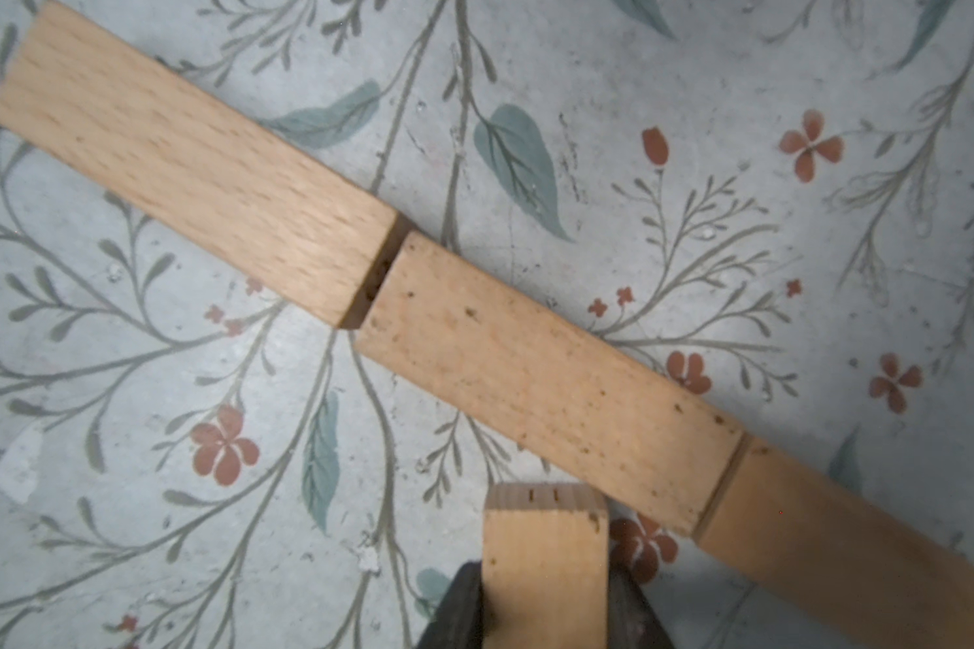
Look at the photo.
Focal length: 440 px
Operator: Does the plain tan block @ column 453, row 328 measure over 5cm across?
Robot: Nope
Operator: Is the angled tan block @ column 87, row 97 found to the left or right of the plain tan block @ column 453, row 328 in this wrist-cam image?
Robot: left
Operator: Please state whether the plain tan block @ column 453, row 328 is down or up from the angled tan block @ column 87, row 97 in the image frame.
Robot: down
